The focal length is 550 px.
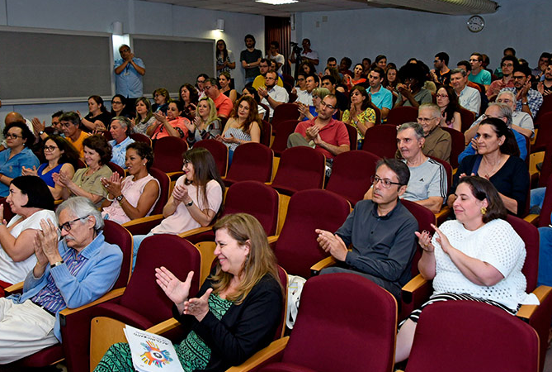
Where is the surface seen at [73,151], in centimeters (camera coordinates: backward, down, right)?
(-481, -30, -175)

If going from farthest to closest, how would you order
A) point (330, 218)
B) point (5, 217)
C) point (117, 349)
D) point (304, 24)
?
point (304, 24) > point (5, 217) > point (330, 218) > point (117, 349)

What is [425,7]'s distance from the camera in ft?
32.4

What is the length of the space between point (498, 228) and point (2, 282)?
267 centimetres

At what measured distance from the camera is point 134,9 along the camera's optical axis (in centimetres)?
1064

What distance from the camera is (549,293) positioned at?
2.50 meters

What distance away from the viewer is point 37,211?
3313 millimetres

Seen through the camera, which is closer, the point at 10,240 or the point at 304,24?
the point at 10,240

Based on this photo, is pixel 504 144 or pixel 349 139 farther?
pixel 349 139

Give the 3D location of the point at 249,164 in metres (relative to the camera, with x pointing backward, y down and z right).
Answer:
(-4.87, -0.19, -0.23)

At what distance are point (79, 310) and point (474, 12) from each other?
10.6 metres

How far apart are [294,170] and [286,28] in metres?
10.6

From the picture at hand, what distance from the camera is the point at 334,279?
2209mm

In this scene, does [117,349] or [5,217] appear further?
[5,217]

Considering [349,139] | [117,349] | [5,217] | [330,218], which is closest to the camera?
[117,349]

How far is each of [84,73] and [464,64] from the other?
652cm

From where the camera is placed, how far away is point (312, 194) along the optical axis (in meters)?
3.39

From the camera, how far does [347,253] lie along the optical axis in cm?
288

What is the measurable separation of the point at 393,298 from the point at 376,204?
3.34 ft

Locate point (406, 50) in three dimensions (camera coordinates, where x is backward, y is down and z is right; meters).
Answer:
(-12.32, -3.02, 2.92)

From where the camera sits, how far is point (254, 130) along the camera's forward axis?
566cm

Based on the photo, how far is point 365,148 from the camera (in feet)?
17.9

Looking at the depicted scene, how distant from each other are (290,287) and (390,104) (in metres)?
4.34
